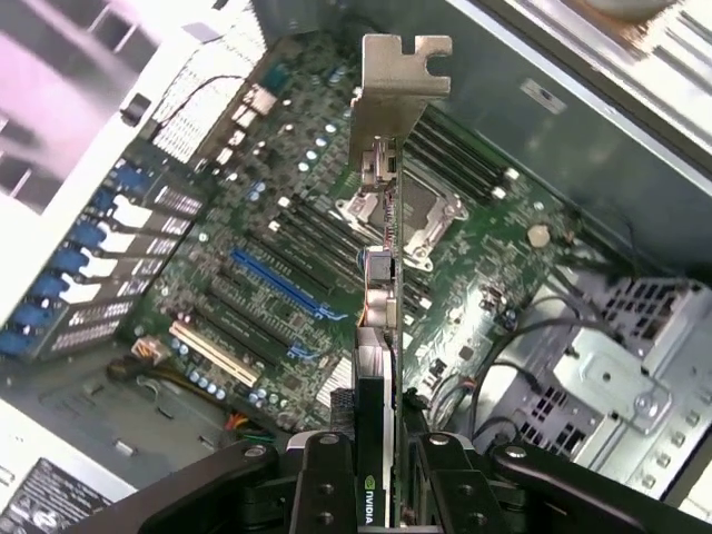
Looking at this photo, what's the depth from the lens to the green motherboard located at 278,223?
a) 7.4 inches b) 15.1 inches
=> b)
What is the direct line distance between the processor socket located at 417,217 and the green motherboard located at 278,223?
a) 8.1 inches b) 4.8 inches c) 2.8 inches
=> b)
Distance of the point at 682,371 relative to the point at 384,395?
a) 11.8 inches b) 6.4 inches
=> a)
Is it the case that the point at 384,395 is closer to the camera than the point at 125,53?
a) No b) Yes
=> b)
